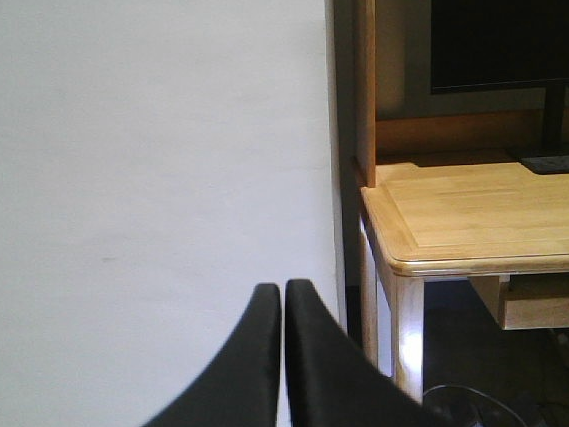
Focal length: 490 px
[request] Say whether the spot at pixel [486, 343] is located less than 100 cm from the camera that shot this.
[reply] No
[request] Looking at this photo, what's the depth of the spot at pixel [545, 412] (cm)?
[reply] It's 132 cm away.
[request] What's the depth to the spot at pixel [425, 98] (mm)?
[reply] I'd estimate 1115 mm.
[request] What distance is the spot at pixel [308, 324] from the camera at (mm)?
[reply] The spot at pixel [308, 324] sits about 96 mm away.
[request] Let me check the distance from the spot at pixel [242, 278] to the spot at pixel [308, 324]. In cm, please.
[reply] It's about 88 cm.
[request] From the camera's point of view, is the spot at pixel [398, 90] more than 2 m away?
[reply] No
